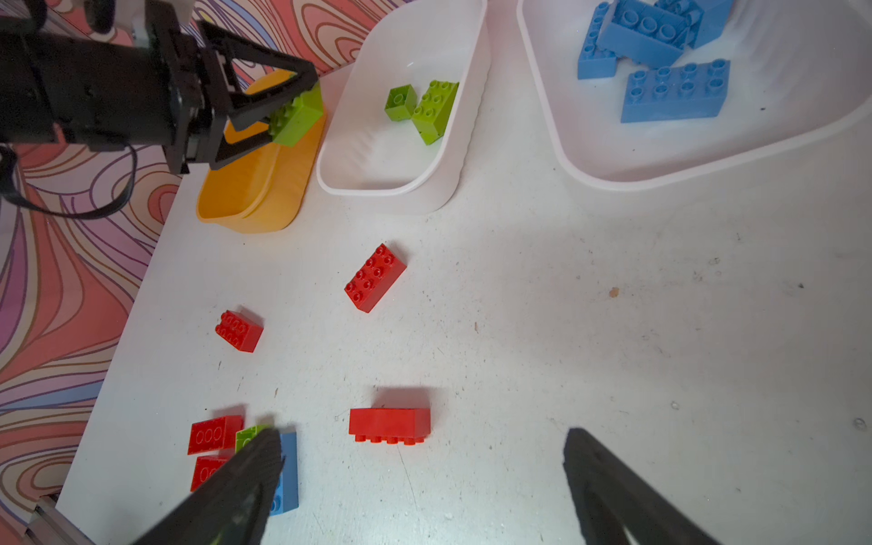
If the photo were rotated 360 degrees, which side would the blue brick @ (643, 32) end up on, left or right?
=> right
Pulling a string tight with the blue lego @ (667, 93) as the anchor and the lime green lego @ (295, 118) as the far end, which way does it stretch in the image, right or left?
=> left
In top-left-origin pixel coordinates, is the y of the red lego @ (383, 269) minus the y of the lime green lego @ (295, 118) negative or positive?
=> positive
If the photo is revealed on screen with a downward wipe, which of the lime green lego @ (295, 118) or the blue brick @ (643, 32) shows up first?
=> the blue brick
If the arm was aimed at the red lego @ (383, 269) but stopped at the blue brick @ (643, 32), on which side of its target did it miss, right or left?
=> right
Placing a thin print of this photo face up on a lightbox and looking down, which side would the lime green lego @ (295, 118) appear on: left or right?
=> left
